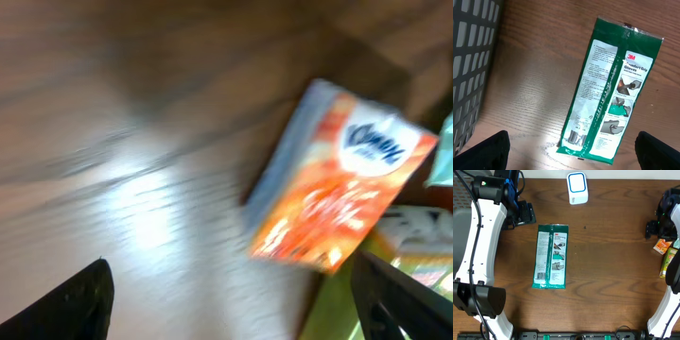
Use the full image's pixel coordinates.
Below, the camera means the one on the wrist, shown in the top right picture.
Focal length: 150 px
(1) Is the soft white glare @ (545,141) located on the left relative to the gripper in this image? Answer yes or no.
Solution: Yes
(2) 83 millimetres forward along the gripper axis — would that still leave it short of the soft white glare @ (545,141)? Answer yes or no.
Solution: Yes
